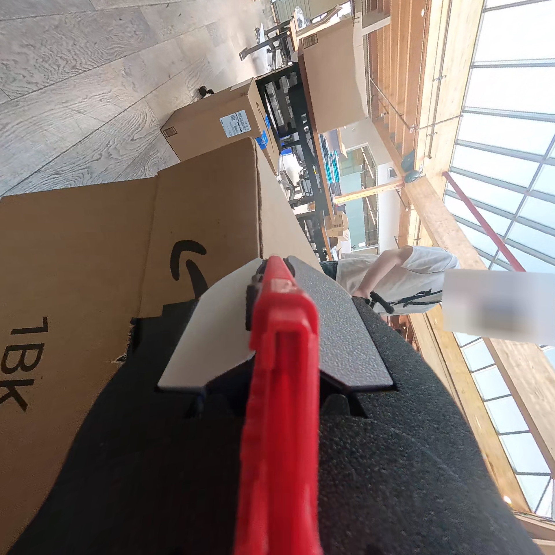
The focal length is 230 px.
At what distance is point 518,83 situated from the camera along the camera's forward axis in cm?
455.5

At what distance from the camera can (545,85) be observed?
13.978 feet

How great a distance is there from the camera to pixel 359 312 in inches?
3.46

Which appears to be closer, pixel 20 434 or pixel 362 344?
pixel 362 344

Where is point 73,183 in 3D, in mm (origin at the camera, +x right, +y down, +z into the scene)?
(-758, -348, 865)

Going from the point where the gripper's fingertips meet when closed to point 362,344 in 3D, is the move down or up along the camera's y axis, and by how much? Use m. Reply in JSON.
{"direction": "down", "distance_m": 0.031}

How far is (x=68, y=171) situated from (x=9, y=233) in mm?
821

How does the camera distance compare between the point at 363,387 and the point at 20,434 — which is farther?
the point at 20,434

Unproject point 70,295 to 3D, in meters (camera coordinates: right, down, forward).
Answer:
(-0.211, 0.018, 0.238)

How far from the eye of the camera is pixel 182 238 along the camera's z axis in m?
0.230

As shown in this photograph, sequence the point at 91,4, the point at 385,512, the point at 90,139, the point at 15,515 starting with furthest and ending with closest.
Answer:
the point at 91,4, the point at 90,139, the point at 15,515, the point at 385,512

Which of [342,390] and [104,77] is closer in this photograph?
[342,390]

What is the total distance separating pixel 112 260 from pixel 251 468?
0.870 feet

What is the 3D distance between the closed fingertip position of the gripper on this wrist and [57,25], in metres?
1.497

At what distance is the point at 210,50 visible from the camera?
2.239 metres

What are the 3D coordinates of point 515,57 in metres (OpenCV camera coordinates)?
(4.509, -4.153, 4.405)

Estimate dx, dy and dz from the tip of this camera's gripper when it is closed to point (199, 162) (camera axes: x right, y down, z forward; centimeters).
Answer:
(-8.4, -11.6, 11.0)

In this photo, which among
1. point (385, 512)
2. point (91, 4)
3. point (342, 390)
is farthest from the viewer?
point (91, 4)

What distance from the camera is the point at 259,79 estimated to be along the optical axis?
1.647 metres

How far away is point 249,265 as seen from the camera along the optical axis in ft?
0.381

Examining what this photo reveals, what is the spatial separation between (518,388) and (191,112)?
510.8 cm

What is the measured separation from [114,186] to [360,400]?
330mm

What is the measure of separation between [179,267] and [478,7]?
757.5 cm

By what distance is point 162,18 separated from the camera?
1.569 metres

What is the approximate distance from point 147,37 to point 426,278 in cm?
210.5

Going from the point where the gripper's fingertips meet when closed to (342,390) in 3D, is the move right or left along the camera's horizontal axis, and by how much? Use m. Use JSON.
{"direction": "right", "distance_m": 0.018}

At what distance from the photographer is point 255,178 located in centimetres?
22.1
